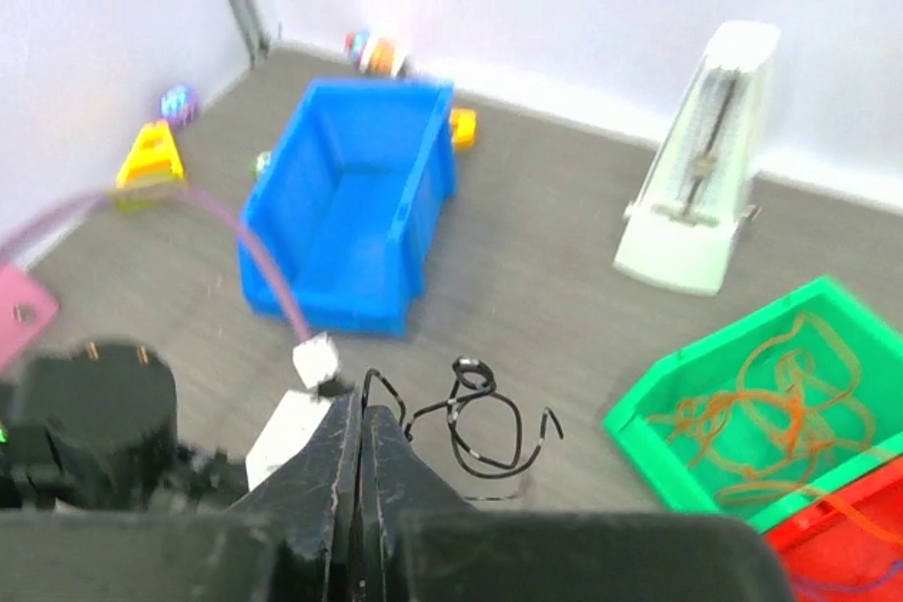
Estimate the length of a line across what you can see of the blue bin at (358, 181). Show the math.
Physical size ≈ 25.3 cm
Opposite edges: (312, 322), (386, 79)
Size in the image = √((386 − 312)² + (322 − 79)²) = 254 px
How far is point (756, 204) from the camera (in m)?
0.576
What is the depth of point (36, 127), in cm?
74.8
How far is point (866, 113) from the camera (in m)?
0.525
